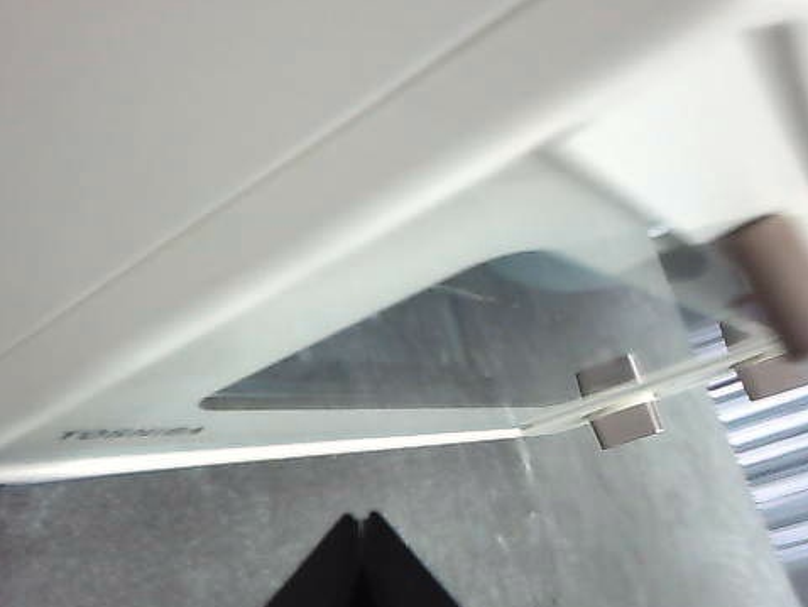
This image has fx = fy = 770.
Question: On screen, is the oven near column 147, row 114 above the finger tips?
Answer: Yes

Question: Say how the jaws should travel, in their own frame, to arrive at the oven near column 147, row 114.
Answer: Left 3.4 centimetres; up 6.3 centimetres; forward 1.9 centimetres

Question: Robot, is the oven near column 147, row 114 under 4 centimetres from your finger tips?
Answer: No

